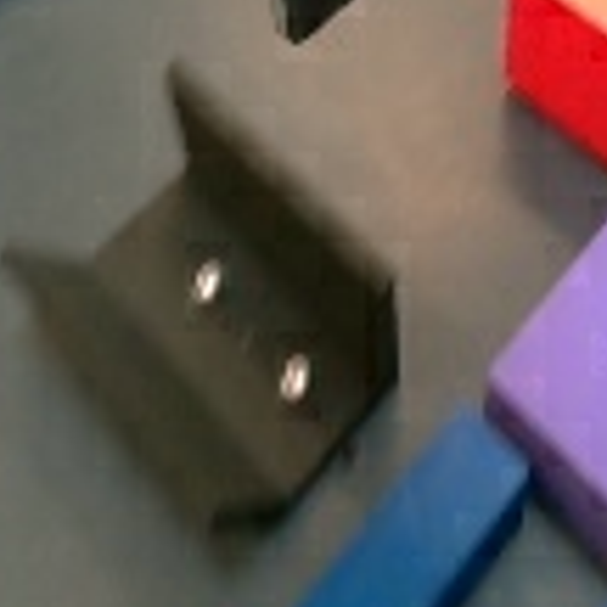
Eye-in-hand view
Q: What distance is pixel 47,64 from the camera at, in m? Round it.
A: 0.44
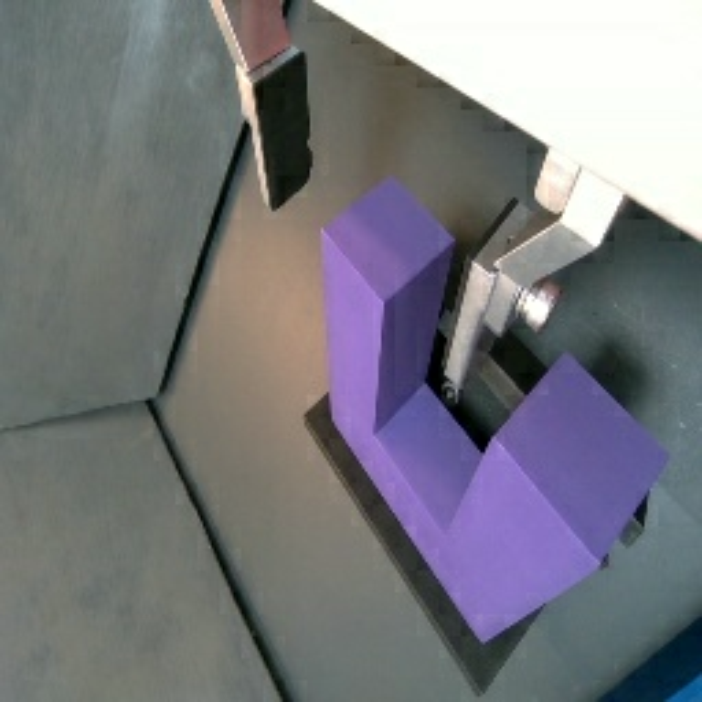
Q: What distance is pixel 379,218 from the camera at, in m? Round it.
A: 0.14
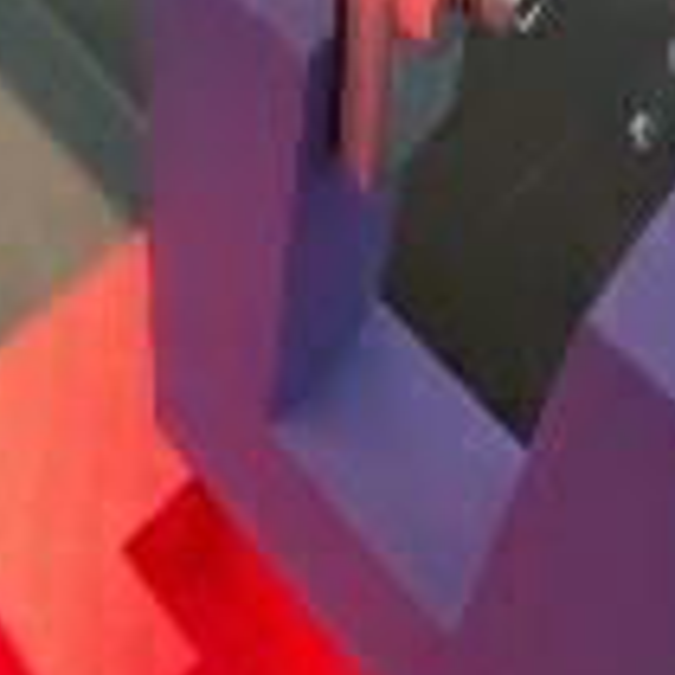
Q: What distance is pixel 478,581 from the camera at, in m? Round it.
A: 0.15
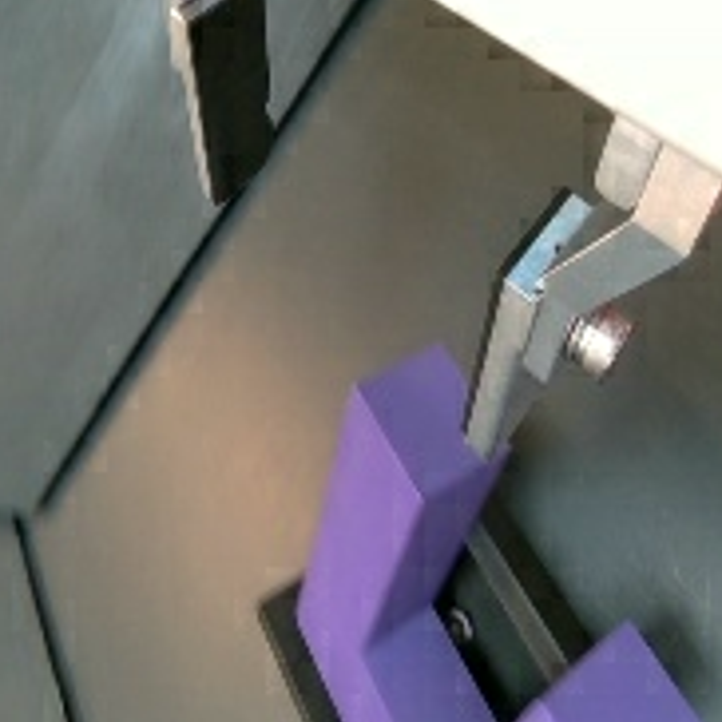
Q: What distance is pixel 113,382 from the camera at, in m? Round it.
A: 0.34
